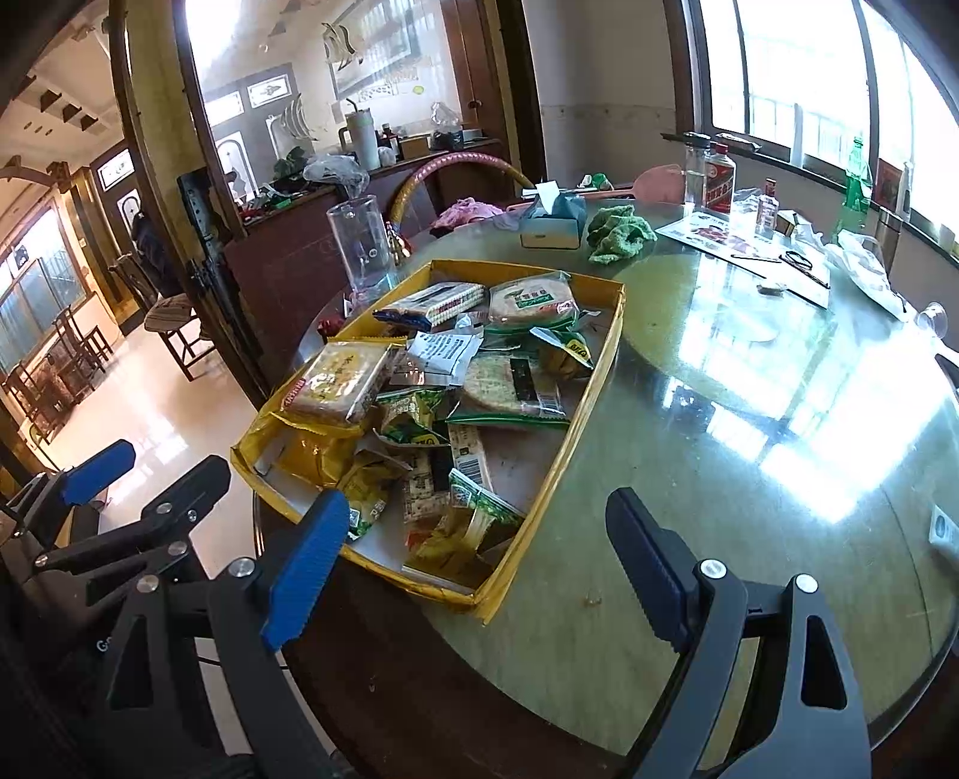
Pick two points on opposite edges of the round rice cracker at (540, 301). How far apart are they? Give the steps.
Physical size ~ 7.6 cm
Opposite edges: (489, 306), (574, 298)
Size in the image = sqrt((574 - 489)**2 + (306 - 298)**2) = 85 px
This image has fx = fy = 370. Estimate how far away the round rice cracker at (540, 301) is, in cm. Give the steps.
Distance from the camera = focal length * physical size / size in the image = 370 * 7.6 / 85 = 33.1 cm
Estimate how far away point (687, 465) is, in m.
0.258
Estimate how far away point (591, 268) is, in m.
0.449
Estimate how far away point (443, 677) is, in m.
0.179
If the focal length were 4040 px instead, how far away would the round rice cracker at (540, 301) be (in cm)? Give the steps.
Distance from the camera = focal length * physical size / size in the image = 4040 * 7.6 / 85 = 361.2 cm
